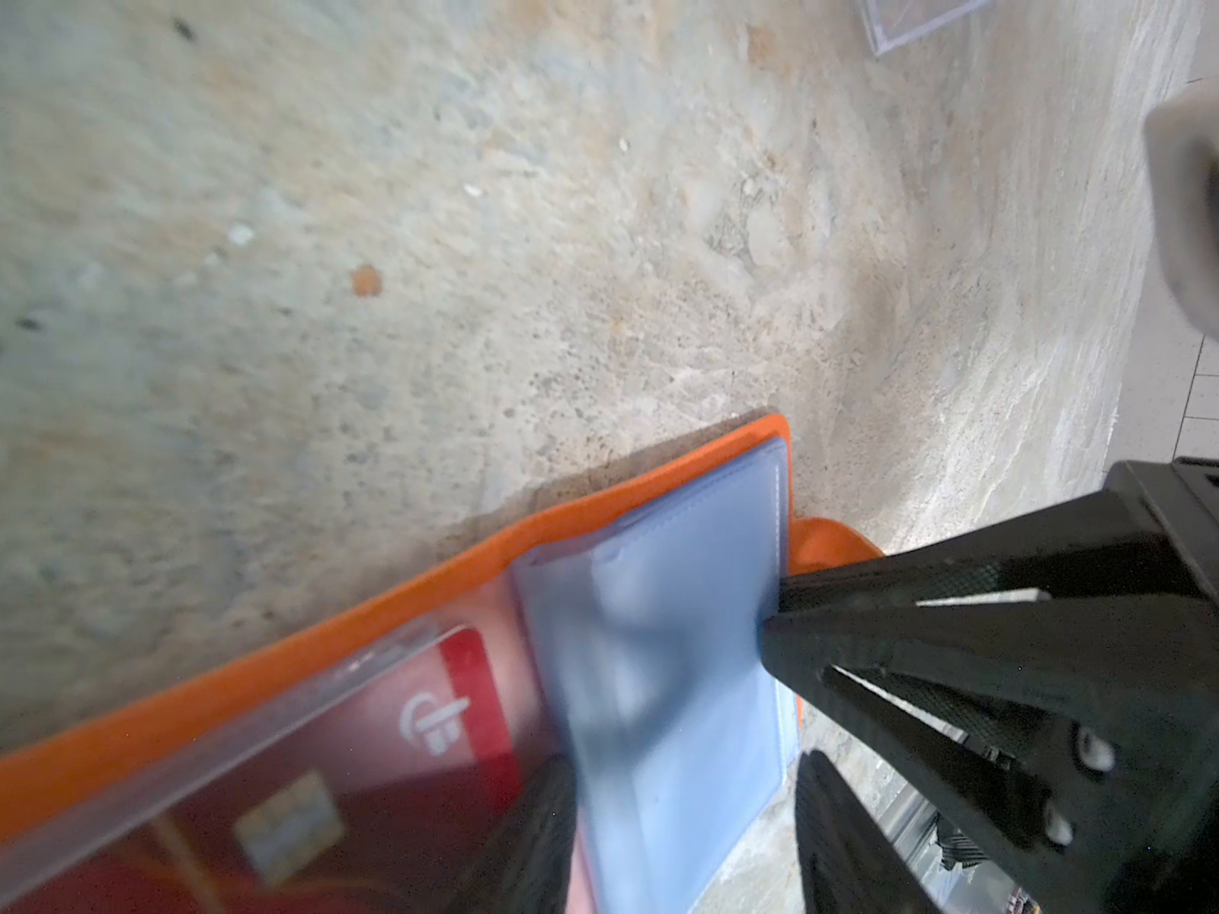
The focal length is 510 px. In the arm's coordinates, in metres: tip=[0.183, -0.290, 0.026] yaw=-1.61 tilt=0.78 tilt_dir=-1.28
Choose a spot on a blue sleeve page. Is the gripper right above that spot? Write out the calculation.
Blue sleeve page: at (674, 695)
Where the gripper would land: (639, 749)
Error right in the picture ≈ 0.010 m
Error up in the picture ≈ 0.006 m
Picture right, in the arm's axes = (cos(yaw), sin(yaw)) = (cos(-1.61), sin(-1.61)) = (-0.039, -0.999)
Picture up, in the arm's axes = (-sin(yaw), cos(yaw)) = (0.999, -0.039)
Move = error right × picture right + error up × picture up = 0.010 × (-0.039, -0.999) + 0.006 × (0.999, -0.039) = (0.006, -0.010) m
Target = tip + move = (0.183, -0.290) + (0.006, -0.010) = (0.189, -0.300) m
Length of the move = √(0.006² + (-0.010)²) = 0.012 m
Lined up (within 0.02 m)? 0.012 < 0.02, so yes
